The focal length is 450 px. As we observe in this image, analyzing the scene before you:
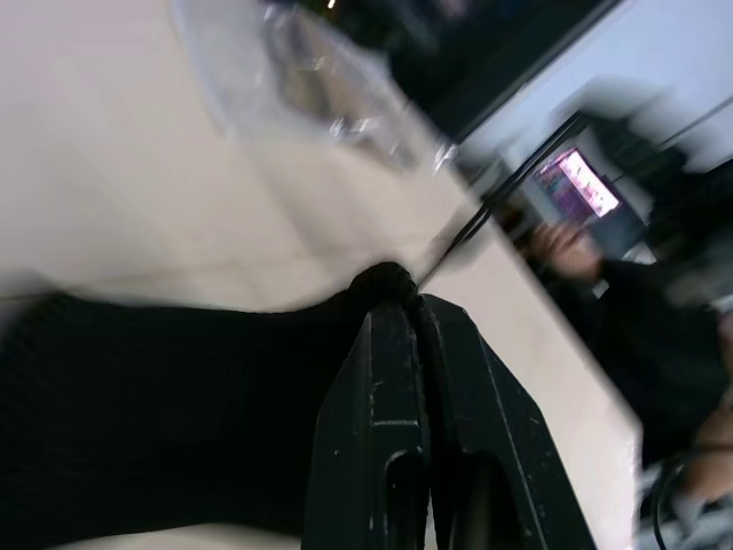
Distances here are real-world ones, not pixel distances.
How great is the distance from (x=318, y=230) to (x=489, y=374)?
32.1 centimetres

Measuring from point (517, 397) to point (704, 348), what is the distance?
1.032 metres

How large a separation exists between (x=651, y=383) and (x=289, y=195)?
862 mm

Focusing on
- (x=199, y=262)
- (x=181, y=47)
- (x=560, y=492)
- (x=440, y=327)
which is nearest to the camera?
(x=560, y=492)

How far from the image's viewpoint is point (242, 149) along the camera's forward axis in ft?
1.211

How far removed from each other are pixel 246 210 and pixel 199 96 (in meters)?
0.120

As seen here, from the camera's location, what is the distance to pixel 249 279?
286 mm

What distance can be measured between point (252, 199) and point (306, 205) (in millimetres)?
60

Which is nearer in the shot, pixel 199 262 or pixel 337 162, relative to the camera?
pixel 199 262

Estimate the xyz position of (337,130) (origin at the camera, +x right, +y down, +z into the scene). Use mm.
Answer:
(-33, -159, 492)

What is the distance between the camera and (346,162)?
50.8 centimetres

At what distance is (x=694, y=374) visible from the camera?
2.850 feet

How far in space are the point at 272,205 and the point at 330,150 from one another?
0.543 ft

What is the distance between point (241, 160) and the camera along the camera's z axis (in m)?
0.360

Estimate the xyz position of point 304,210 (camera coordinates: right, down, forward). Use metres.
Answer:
(-0.053, -0.056, 0.382)

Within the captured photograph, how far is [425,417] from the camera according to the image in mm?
61

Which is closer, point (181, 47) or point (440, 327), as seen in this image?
point (440, 327)

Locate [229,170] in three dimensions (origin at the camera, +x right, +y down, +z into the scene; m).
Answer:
(-0.105, -0.081, 0.343)

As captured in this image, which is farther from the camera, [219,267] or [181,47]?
[181,47]

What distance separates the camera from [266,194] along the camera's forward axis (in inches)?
14.08

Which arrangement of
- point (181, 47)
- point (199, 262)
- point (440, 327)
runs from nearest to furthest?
point (440, 327)
point (199, 262)
point (181, 47)

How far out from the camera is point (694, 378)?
0.868 m

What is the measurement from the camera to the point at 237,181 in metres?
0.341
